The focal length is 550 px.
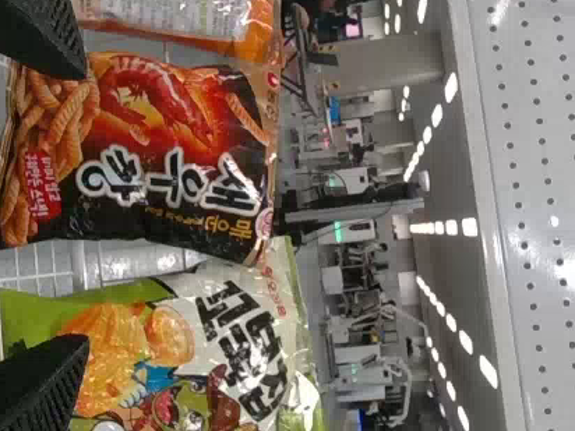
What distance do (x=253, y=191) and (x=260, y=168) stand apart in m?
0.02

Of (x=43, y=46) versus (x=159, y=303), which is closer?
(x=43, y=46)

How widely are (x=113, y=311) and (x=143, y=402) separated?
6.7cm

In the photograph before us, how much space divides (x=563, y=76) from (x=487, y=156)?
0.09 meters

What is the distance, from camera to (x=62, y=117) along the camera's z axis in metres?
0.40

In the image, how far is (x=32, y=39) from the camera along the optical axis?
0.14 meters

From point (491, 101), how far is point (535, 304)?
16.4cm

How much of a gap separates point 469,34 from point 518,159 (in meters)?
0.11

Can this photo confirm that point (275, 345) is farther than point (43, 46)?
Yes

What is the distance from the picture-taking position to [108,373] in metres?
0.39

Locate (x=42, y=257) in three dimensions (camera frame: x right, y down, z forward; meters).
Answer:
(-0.199, 0.034, 0.453)

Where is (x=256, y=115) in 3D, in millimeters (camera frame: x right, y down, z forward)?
(-24, -79, 431)

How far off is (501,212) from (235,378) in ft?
0.80

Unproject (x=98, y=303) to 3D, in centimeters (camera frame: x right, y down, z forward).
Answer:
(-13.4, 6.3, 39.5)

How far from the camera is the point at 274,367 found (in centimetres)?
43.0

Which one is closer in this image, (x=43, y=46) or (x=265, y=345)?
(x=43, y=46)

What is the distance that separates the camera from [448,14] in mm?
442

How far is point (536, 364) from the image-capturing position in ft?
1.38

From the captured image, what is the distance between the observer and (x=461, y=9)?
439mm

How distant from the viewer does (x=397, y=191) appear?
441.6cm

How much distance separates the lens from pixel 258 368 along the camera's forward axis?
1.388ft
